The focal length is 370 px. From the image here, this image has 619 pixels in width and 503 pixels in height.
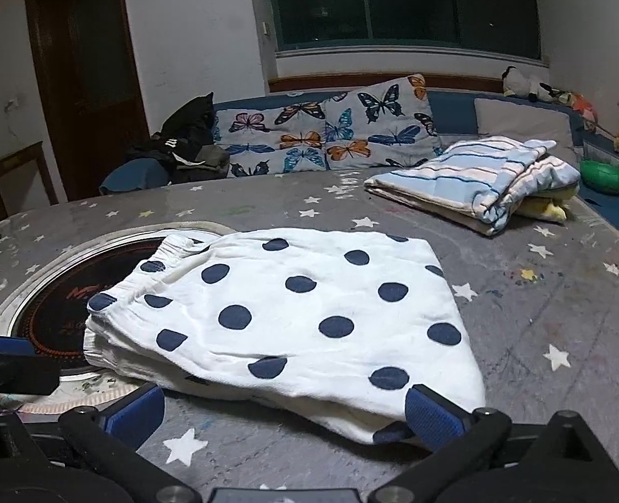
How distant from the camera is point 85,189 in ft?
8.38

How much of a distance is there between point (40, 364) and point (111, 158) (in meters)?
2.71

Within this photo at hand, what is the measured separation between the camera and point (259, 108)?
1.92 metres

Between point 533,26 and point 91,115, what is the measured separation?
3462 millimetres

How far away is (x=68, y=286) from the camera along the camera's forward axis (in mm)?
361

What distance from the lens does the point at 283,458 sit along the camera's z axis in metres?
0.17

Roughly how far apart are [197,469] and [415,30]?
2980mm

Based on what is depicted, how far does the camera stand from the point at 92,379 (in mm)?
226

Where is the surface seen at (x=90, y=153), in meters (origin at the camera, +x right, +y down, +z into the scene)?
(-1.650, -0.804, 2.457)

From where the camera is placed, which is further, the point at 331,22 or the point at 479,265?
the point at 331,22

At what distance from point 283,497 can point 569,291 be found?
32.4 cm

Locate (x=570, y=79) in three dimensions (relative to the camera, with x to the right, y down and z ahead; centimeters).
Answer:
(184.2, -127.9, 196.2)

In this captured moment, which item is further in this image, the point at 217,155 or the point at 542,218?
the point at 217,155

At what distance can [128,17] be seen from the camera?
1.83 metres

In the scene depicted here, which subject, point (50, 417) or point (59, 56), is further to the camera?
point (59, 56)

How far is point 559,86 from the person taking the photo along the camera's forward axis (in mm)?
2126

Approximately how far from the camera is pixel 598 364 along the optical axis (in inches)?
7.69
